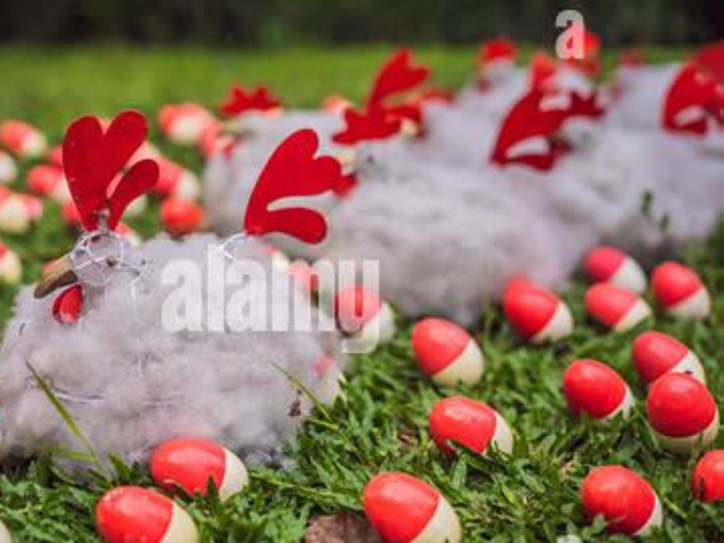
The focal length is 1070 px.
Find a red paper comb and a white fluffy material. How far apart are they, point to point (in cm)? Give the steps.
Red paper comb: pixel (105, 164), depth ≈ 64.0 cm
White fluffy material: pixel (154, 372), depth ≈ 63.3 cm
Difference across the image ≈ 12.8 cm
Depth difference = 64.0 - 63.3 = 0.7 cm
Distance = sqrt(difference across the image^2 + depth difference^2) = sqrt(12.8^2 + 0.7^2) = 12.8 cm
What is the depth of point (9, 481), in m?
0.670
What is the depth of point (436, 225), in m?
0.836
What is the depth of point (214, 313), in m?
0.646
